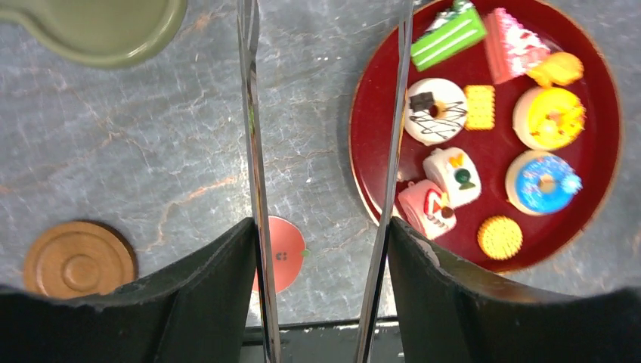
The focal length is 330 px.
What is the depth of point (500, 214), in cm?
37.1
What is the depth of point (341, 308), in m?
0.37
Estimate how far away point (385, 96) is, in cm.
35.4
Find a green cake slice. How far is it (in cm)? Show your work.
Position in the image: (461, 33)
Endpoints: (439, 27), (455, 53)
Size in the image = √((455 − 439)² + (53 − 27)²) = 31 px
True size ≈ 3.0 cm
Distance from the camera = focal length × true size ÷ size in the image = 330 × 3.0 ÷ 31 = 31.9 cm
